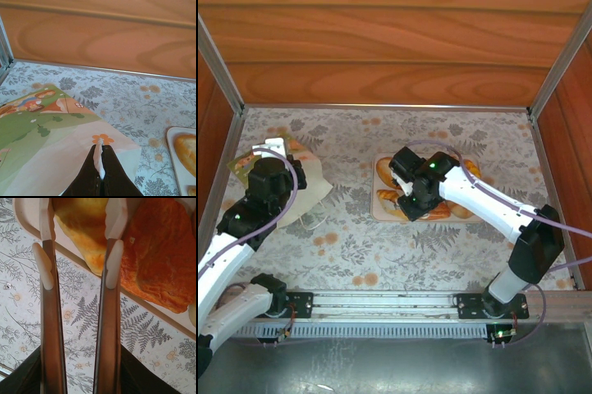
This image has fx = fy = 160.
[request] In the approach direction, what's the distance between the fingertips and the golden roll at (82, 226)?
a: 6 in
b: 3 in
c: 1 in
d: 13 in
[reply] b
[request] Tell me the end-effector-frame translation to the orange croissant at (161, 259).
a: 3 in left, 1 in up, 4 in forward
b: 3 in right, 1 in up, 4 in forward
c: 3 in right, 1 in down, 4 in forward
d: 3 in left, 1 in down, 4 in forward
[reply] b
